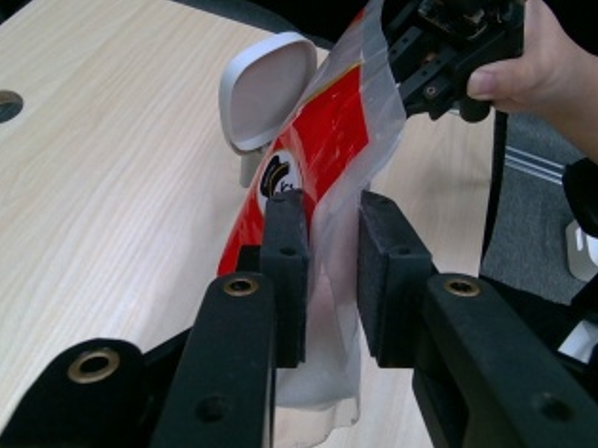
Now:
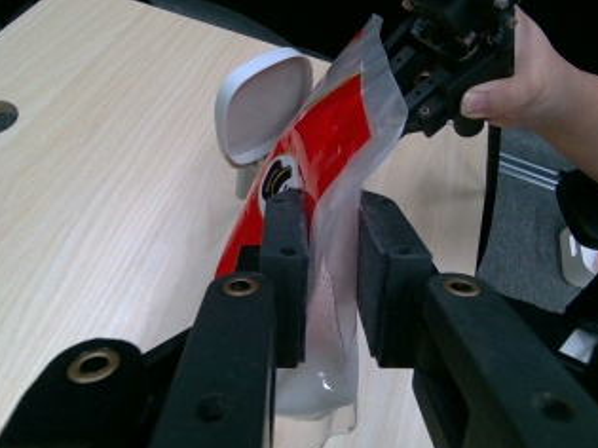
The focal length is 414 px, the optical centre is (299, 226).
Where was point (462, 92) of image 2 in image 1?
[469, 72]
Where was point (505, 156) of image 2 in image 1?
[513, 150]
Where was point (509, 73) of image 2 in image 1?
[518, 53]
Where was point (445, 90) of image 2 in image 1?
[452, 69]
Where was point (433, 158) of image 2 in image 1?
[438, 147]
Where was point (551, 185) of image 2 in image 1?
[558, 179]
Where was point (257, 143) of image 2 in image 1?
[261, 129]
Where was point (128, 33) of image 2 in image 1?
[132, 22]
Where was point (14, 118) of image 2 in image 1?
[19, 107]
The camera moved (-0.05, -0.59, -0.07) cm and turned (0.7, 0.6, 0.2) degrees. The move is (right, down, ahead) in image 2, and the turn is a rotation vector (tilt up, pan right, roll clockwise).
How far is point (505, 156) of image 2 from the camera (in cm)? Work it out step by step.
In image 1: (513, 150)
Lens distortion: small
Without the rotation = (513, 150) rotated by (-0.7, -0.6, -0.2) degrees = (507, 155)
Shift in x = 507 - 505 = 2 px, too small to triangulate
Depth by eye ~ 132.7 cm
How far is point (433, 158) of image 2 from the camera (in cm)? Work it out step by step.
In image 1: (438, 147)
Lens distortion: small
Without the rotation = (438, 147) rotated by (-0.7, -0.6, -0.2) degrees = (433, 152)
Shift in y = 152 - 158 = -6 px, too small to triangulate
Depth by eye ~ 46.7 cm
